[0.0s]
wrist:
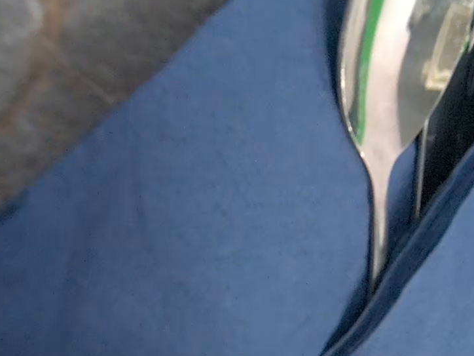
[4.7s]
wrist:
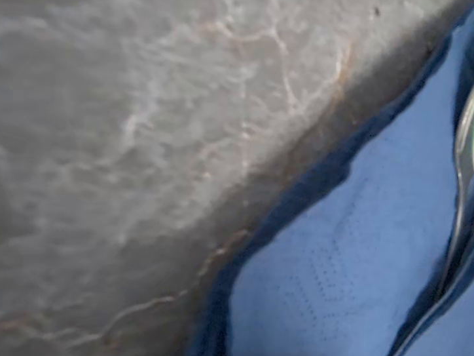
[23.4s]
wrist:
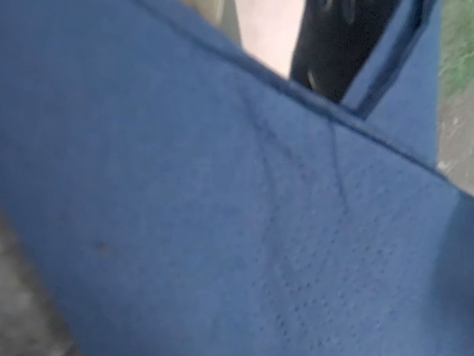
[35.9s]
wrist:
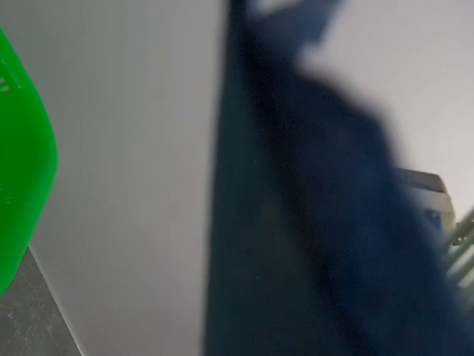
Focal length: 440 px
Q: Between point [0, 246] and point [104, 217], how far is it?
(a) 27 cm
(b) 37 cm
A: a
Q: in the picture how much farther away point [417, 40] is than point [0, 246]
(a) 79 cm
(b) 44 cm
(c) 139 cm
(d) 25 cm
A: d
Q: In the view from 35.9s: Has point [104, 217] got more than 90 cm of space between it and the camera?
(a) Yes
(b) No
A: b
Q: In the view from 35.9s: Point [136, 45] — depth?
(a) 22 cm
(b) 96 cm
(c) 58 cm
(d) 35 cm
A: c
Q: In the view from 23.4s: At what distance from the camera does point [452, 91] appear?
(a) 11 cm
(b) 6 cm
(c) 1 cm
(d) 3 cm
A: a
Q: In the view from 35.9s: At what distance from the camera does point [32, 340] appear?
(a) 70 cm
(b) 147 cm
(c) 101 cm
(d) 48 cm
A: d
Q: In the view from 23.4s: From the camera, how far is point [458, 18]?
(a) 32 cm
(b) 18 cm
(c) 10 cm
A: c
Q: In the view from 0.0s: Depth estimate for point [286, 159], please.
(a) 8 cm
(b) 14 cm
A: a
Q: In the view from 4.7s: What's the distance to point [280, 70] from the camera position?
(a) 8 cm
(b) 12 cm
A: a
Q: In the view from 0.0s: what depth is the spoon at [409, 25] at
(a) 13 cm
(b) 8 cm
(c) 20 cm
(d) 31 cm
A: b
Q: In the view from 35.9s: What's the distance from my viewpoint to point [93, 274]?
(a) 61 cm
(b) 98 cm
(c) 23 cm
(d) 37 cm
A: a
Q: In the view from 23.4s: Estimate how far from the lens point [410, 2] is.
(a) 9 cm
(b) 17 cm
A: a
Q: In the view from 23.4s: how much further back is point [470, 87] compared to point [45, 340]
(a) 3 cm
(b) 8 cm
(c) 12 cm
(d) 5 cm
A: d
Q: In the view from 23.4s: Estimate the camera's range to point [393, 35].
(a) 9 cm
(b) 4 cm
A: a
